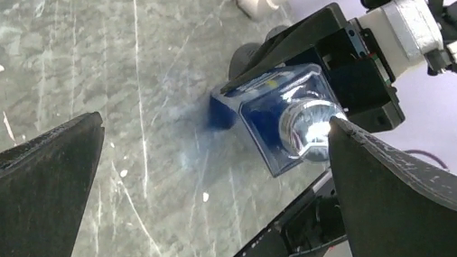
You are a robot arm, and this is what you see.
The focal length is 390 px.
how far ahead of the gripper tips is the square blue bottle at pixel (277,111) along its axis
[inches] 2.3 inches
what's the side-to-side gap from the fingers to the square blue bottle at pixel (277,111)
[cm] right by 3.5 centimetres
